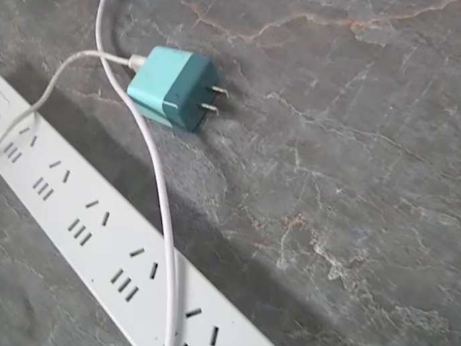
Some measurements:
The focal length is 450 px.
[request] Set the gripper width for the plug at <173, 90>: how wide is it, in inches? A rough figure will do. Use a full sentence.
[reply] Side to side, the width of the plug at <173, 90> is about 2 in.
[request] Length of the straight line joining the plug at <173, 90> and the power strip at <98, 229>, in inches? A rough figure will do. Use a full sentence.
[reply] Between the plug at <173, 90> and the power strip at <98, 229>, the distance is 4 in.
